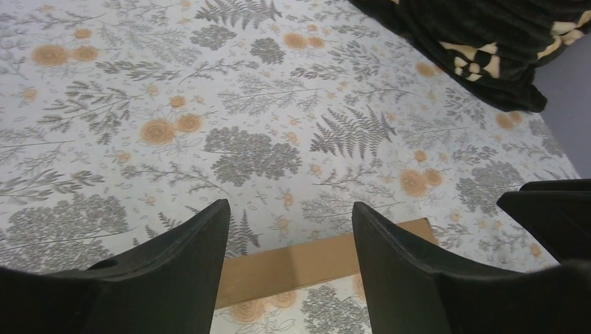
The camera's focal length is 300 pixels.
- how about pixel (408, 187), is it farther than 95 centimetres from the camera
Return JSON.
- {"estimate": false}
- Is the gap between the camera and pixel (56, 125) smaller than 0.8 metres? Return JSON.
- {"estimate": true}
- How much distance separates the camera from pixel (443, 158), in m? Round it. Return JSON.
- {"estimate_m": 0.49}
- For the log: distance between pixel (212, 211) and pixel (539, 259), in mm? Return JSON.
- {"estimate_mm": 524}
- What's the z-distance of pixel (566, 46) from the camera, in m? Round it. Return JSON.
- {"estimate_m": 0.59}
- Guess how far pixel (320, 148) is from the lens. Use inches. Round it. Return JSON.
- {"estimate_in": 17}
